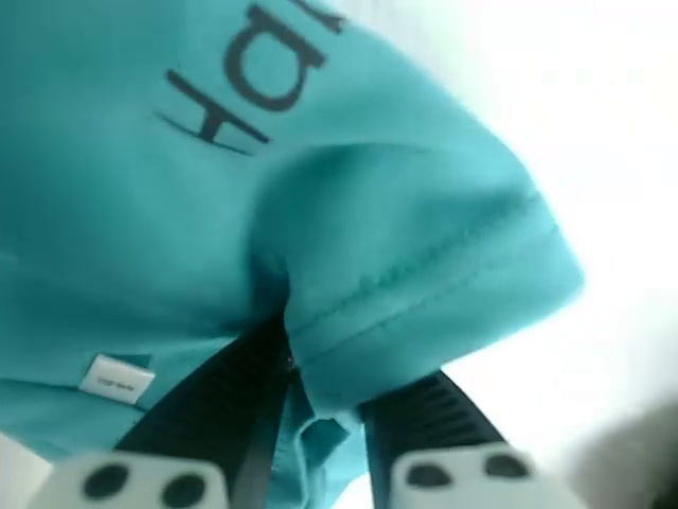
What depth would a depth sensor at the camera report for the point at x=563, y=353?
Answer: The point at x=563, y=353 has a depth from the camera of 4.8 inches.
What's the distance to the point at x=438, y=418 from the camera position?
Answer: The camera sees the point at x=438, y=418 at a depth of 3.6 inches.
which is deeper the point at x=118, y=351 or the point at x=652, y=177
Answer: Ranking the point at x=118, y=351 and the point at x=652, y=177 by depth, the farther comes out as the point at x=118, y=351.
How far is the point at x=436, y=54 from me, looking through this camera?
Answer: The point at x=436, y=54 sits 3.7 inches from the camera.
How far is it from the point at x=241, y=282 over to the point at x=652, y=177?
Answer: The real-world distance between the point at x=241, y=282 and the point at x=652, y=177 is approximately 3.7 inches.
How far does the point at x=241, y=282 lie from the point of view of this shot?
Answer: Looking through the camera, the point at x=241, y=282 is about 4.6 inches away.
Guess how far the point at x=433, y=364 is from the lens.
Answer: The estimated depth of the point at x=433, y=364 from the camera is 4.0 inches.
